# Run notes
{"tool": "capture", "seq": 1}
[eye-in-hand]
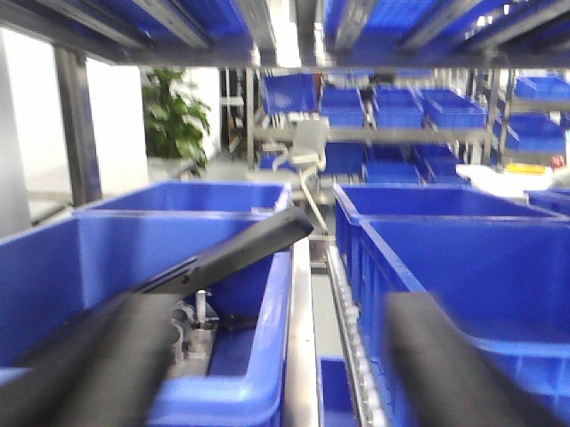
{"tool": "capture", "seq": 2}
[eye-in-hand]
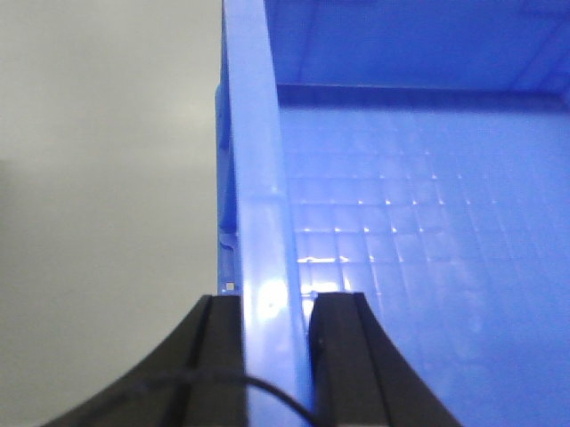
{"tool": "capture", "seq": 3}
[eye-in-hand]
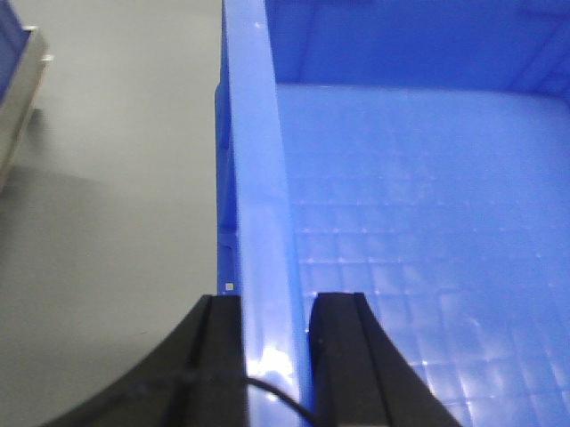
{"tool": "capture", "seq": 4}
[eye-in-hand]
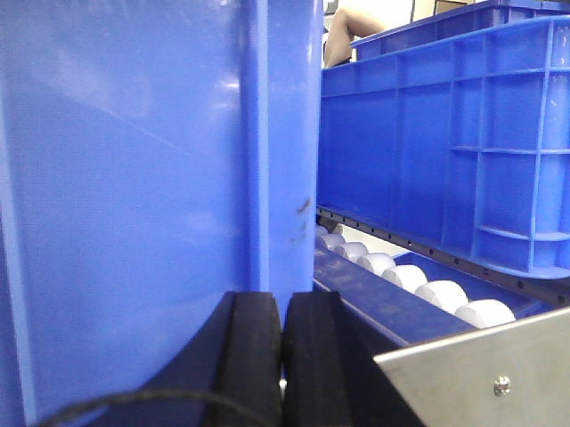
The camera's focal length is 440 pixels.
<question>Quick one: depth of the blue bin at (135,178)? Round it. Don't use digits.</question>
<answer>eighteen centimetres</answer>
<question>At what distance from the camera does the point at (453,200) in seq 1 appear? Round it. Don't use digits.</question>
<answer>ninety-seven centimetres</answer>
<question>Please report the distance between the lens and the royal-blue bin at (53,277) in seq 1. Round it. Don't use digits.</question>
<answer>sixty-three centimetres</answer>
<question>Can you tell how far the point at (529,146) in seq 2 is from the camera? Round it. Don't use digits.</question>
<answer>thirty-six centimetres</answer>
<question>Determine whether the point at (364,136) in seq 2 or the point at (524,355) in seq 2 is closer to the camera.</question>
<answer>the point at (524,355) in seq 2</answer>
